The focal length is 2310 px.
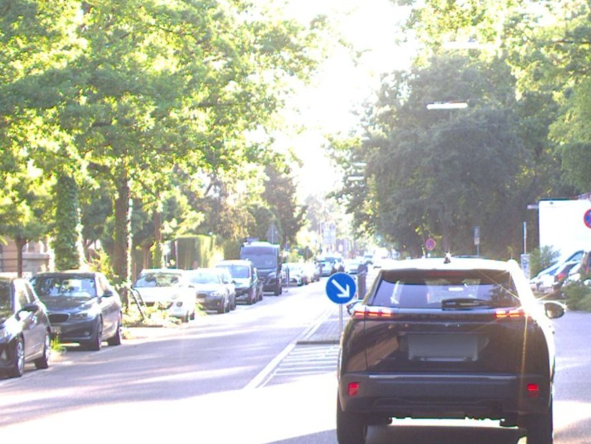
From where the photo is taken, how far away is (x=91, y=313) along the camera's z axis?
43.1m

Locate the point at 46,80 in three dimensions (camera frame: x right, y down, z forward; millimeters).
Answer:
(-3922, -2208, 36670)

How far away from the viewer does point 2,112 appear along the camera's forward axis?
3964 centimetres

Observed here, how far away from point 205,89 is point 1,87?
14.9 m

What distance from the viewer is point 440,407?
17.7m

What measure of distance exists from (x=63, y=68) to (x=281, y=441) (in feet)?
65.5

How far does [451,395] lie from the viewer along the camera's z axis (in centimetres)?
1761

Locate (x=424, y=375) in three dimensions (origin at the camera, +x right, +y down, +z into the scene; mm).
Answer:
(995, 1168, 17685)

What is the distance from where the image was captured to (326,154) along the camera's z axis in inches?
2303

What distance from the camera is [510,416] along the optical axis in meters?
18.5

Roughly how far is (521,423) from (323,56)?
128ft

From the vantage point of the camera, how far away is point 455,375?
17.7 metres

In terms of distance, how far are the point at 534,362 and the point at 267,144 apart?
4689cm

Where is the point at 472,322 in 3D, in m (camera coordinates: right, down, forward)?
(1.36, 0.77, 17.73)

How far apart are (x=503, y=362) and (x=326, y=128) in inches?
1594

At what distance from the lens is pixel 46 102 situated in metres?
36.5

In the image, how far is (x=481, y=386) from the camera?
57.7ft

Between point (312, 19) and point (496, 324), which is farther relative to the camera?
point (312, 19)

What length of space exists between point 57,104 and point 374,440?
1909cm
